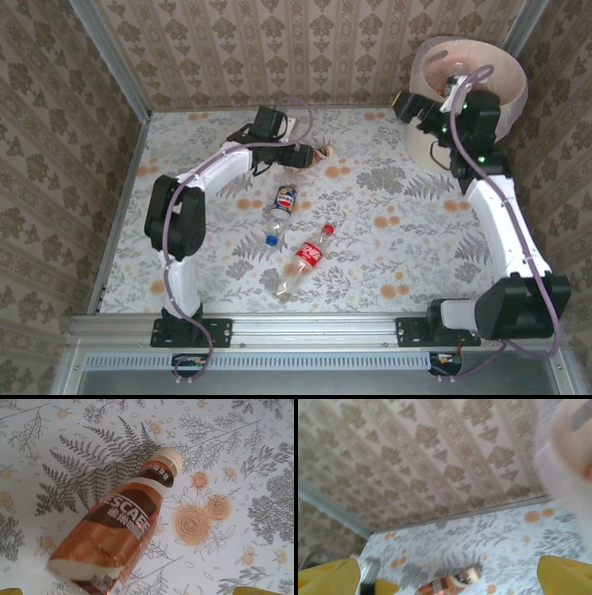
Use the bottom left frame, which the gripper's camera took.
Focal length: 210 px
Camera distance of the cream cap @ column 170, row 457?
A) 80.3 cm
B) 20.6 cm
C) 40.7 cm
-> B
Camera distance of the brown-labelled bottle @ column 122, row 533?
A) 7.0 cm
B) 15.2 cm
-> B
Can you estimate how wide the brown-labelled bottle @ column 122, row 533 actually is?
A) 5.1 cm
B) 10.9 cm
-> A
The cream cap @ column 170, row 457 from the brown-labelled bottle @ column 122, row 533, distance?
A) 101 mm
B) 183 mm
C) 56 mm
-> A
